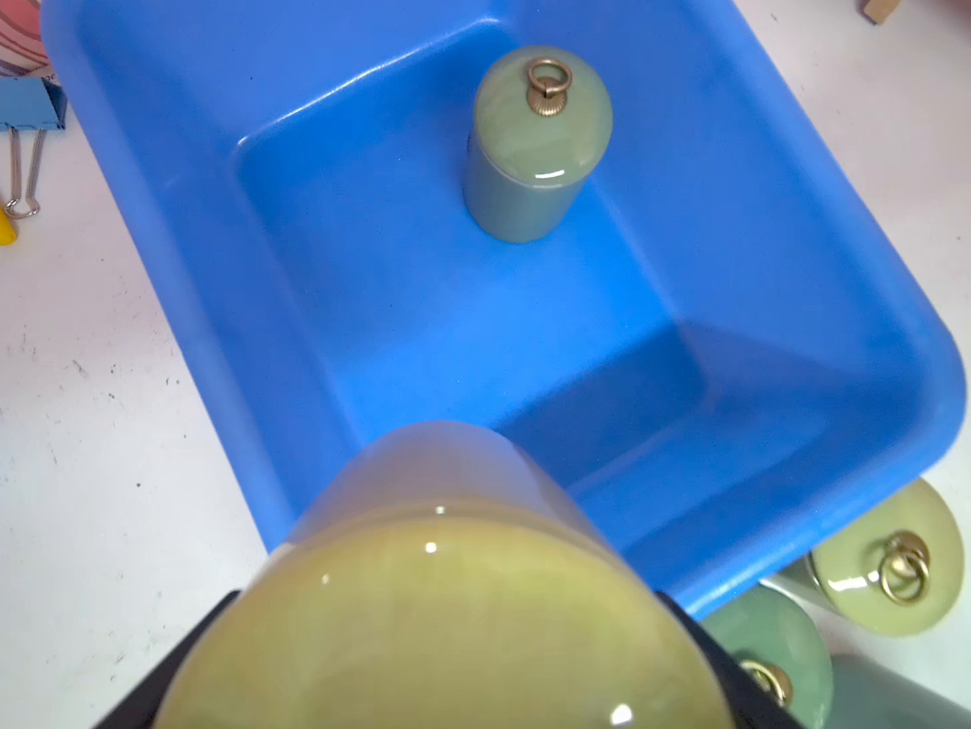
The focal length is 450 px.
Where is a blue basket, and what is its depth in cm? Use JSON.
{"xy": [707, 349], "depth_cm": 31.9}
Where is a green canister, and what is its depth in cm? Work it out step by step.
Position in the image: (542, 104)
Edge pixels: (471, 135), (601, 156)
Size in the image = sqrt((601 - 471)^2 + (156 - 135)^2) = 132 px
Physical size: about 7.5 cm
Distance from the camera = focal length * physical size / size in the image = 450 * 7.5 / 132 = 25.6 cm
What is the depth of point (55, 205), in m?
0.334
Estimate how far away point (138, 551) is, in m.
0.303
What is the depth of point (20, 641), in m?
0.295
